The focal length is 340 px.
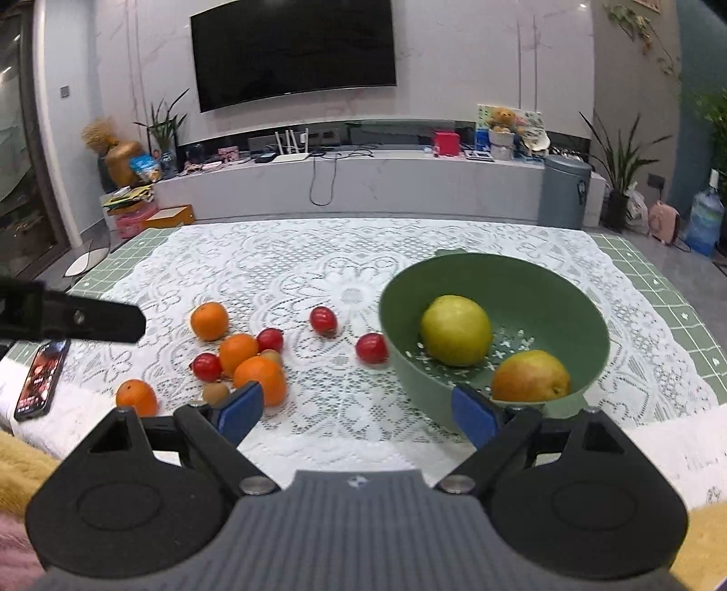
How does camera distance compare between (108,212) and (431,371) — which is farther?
(108,212)

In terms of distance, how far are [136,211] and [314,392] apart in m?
2.238

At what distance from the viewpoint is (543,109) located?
1.508 meters

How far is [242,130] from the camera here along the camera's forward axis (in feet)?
6.142

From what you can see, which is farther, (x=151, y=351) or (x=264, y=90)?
(x=264, y=90)

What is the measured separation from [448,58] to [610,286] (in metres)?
1.679

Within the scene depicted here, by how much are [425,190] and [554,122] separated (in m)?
0.934

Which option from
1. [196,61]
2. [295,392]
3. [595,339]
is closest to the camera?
[595,339]

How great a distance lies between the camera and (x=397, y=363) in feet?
0.777

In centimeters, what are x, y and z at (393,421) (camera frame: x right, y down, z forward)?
(3.0, 9.7, 27.7)

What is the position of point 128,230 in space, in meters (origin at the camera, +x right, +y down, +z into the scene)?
(-1.561, -0.514, 1.892)

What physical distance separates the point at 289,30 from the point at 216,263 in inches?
65.91

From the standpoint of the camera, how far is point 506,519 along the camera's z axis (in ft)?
0.140

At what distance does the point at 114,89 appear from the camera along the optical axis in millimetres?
1685

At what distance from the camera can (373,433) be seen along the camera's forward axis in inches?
10.56

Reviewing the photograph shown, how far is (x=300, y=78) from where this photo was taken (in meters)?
1.563

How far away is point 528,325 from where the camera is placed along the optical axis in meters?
0.330
